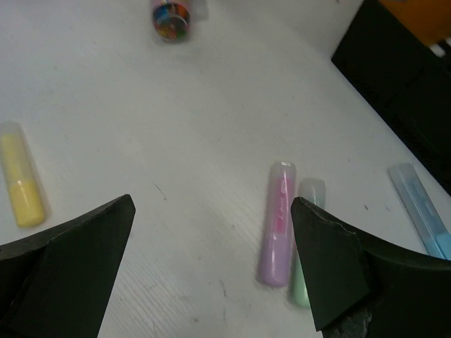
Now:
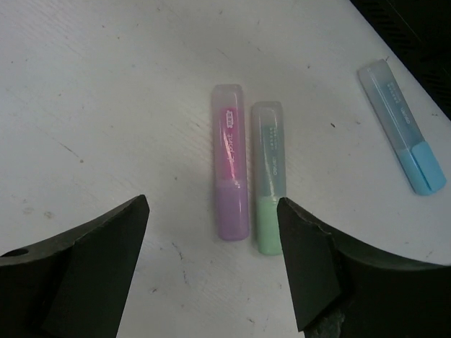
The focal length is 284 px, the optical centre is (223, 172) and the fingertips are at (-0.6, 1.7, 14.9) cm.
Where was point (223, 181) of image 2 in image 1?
[271, 234]
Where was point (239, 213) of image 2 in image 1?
[281, 263]
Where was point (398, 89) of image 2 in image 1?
[423, 187]
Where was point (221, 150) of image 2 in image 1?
[273, 210]
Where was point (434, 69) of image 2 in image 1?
out of view
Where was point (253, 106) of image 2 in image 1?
[302, 181]
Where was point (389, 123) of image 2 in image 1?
[415, 213]
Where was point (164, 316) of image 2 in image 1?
out of view
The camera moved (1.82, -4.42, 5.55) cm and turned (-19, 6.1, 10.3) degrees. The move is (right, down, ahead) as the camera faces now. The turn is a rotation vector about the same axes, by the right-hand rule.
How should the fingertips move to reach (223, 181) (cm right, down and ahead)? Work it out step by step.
Match in image 1: (271, 234)
Lens distortion: small
With the camera's turn undone = (271, 234) rotated by (19, -6.1, -10.3) degrees = (241, 132)
Parallax in y = 132 - 181 = -49 px
Pixels from centre = 132 - 172 = -40 px
Depth = (focal length * move down - pixels from centre * move ahead) / parallax = (284 * (-4.42) - (-40) * 5.55) / (-49) = (-1255.28 - (-222)) / (-49) = -1033.28 / (-49) = 21.1 cm
Right of the camera = (x - centre x) * depth / focal length = (223 - 223) * 21.1 / 284 = 0.0 cm
Down from the camera = (y - centre y) * depth / focal length = (181 - 172) * 21.1 / 284 = 0.7 cm
Offset = (right, down, depth) - fingertips = (0.0, 0.7, 21.1) - (-0.6, 1.7, 14.9) = (0.6, -1.0, 6.2) cm
Is that point where the fingertips would close? no
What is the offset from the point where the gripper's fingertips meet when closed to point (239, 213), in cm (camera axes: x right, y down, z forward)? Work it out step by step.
Match in image 1: (281, 263)
Lens distortion: small
With the camera's turn undone = (281, 263) rotated by (19, -6.1, -10.3) degrees = (254, 157)
Parallax in y = 157 - 213 = -56 px
Pixels from centre = 157 - 172 = -15 px
Depth = (focal length * move down - pixels from centre * move ahead) / parallax = (284 * (-4.42) - (-15) * 5.55) / (-56) = (-1255.28 - (-83.25)) / (-56) = -1172.03 / (-56) = 20.9 cm
Right of the camera = (x - centre x) * depth / focal length = (239 - 223) * 20.9 / 284 = 1.2 cm
Down from the camera = (y - centre y) * depth / focal length = (213 - 172) * 20.9 / 284 = 3.0 cm
Offset = (right, down, depth) - fingertips = (1.2, 3.0, 20.9) - (-0.6, 1.7, 14.9) = (1.8, 1.3, 6.0) cm
Is that point where the fingertips would close? no
